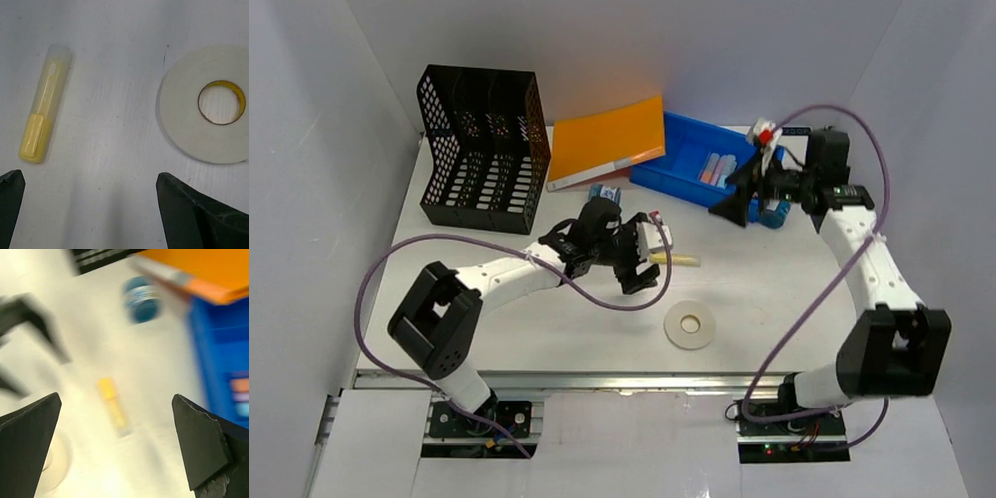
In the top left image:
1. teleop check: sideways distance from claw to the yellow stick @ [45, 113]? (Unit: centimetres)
left 4.5 centimetres
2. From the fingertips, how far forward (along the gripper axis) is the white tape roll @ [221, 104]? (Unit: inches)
roughly 4.0 inches
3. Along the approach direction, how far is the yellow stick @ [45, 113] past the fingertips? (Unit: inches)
roughly 3.8 inches
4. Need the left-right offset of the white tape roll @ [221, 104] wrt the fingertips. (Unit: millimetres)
right 118 millimetres
